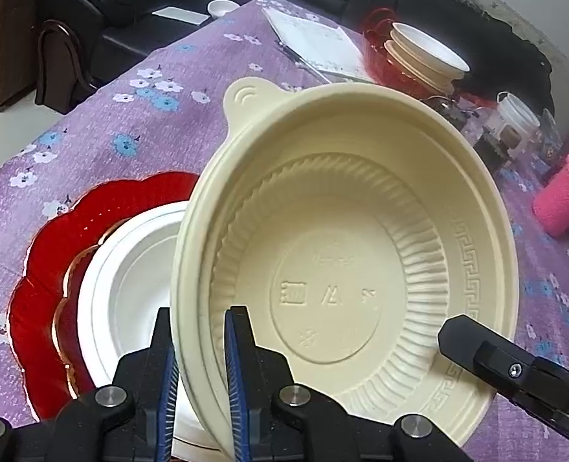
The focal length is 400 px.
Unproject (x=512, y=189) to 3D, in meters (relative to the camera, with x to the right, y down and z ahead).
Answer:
(0.384, -0.062, 0.585)

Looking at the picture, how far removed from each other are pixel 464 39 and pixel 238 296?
5.360 feet

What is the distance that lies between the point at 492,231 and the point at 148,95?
1.046 ft

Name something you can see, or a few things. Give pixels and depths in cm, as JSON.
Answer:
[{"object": "white bowl", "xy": [129, 283], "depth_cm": 18.4}, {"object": "red scalloped plate", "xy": [39, 283], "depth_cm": 17.5}, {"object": "cream plastic bowl", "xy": [343, 257], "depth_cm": 16.5}]

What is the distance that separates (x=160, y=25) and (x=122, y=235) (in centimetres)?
123.4

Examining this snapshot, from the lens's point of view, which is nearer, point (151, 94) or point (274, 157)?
point (274, 157)

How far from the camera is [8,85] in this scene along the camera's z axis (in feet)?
3.631

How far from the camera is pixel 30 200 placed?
23.2 cm

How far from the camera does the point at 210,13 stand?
1264 millimetres

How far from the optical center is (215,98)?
39.2 centimetres

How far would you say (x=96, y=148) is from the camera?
28.3cm

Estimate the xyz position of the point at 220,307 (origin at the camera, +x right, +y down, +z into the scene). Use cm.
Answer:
(-2.1, 2.6, 13.4)

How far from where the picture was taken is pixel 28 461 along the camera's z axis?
0.182ft

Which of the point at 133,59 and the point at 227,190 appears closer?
the point at 227,190

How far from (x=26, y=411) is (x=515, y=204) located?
65.2 centimetres

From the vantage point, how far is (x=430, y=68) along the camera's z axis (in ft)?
1.825

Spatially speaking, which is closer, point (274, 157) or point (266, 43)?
point (274, 157)

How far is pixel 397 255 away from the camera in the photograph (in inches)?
6.86
